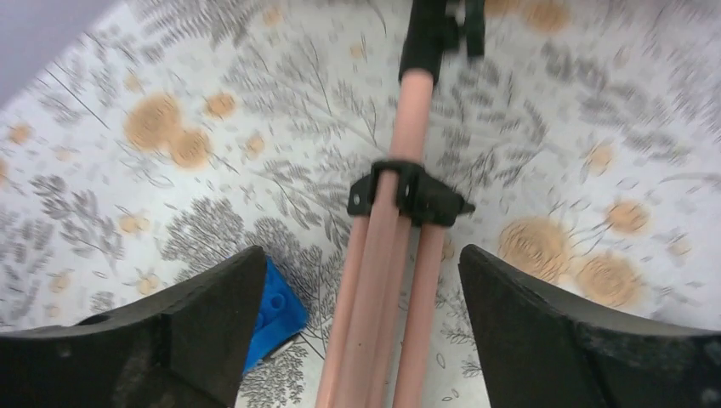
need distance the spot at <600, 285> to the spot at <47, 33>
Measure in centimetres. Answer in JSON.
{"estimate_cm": 46.6}
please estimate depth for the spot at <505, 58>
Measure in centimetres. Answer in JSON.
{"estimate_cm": 24.4}
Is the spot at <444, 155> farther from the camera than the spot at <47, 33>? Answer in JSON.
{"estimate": false}
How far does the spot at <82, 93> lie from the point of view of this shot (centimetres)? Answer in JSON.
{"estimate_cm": 29.4}
